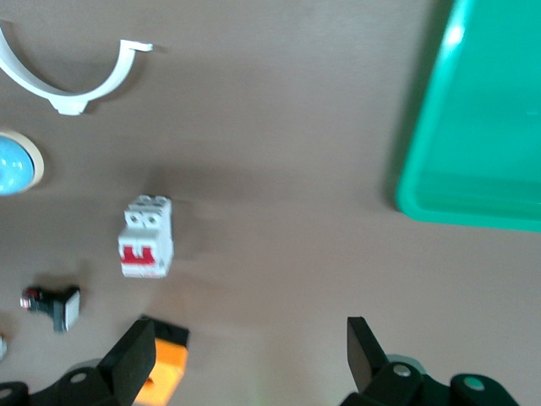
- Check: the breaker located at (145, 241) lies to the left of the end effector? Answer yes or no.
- yes
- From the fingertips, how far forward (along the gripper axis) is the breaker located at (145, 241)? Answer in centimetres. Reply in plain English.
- Counting only the direction the gripper points, the breaker located at (145, 241) is ahead of the jaw tips by 15.5 cm.
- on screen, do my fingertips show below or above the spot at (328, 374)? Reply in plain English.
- In the camera image, the fingertips are above the spot at (328, 374).
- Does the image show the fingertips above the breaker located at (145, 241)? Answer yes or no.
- No.
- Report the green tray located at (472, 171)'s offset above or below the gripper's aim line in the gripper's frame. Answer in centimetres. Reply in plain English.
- For the arm to point straight at the green tray located at (472, 171), its up/down shift in the tool frame is 7.3 cm up.
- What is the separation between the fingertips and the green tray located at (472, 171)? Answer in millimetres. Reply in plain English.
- The separation between the fingertips and the green tray located at (472, 171) measures 330 mm.
